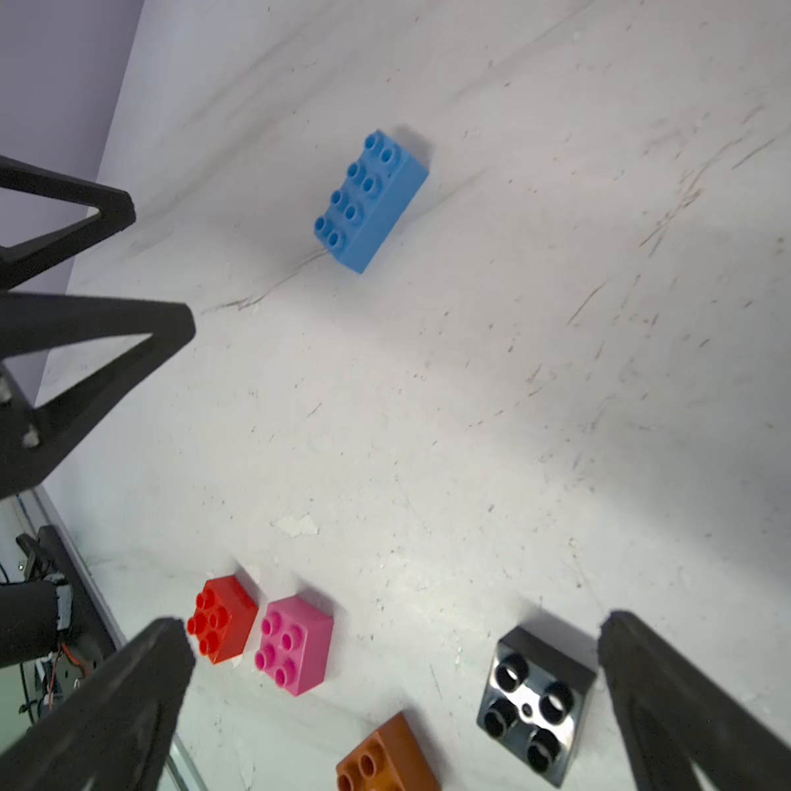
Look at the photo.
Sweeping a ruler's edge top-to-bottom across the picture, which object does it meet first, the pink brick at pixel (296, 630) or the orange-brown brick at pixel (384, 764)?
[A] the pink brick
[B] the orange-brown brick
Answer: [A]
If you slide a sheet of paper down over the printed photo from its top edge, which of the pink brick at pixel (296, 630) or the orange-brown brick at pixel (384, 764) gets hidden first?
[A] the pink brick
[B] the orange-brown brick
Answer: [A]
